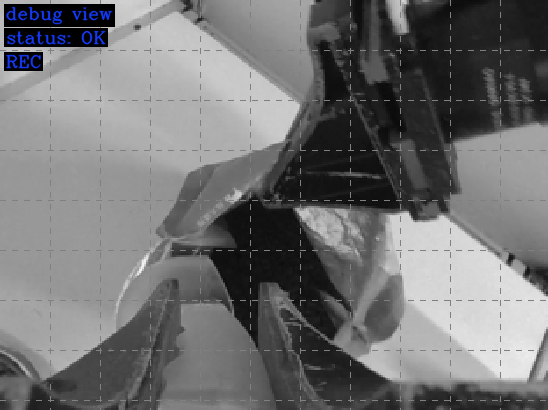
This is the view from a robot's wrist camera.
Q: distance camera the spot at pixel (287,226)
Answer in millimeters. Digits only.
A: 275
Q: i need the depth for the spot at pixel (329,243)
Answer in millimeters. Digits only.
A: 270
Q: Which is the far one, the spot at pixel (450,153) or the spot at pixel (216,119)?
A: spot at pixel (216,119)
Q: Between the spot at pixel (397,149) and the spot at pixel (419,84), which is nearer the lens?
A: spot at pixel (419,84)
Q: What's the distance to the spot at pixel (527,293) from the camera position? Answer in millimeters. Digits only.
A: 702
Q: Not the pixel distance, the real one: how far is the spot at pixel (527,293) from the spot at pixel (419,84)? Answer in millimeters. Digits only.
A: 628
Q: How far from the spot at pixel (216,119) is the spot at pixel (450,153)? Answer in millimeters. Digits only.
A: 512
